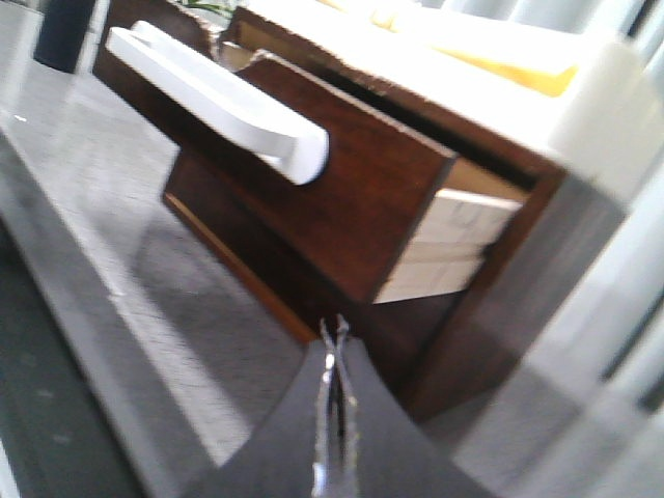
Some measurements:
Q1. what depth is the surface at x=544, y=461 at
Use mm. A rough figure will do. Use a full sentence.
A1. The surface at x=544, y=461 is at a depth of 426 millimetres.

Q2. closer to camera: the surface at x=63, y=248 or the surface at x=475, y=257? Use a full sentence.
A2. Of the surface at x=475, y=257 and the surface at x=63, y=248, the one nearer the lens is the surface at x=475, y=257.

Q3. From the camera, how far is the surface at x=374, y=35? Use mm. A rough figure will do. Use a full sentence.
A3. The surface at x=374, y=35 lies at roughly 391 millimetres from the camera.

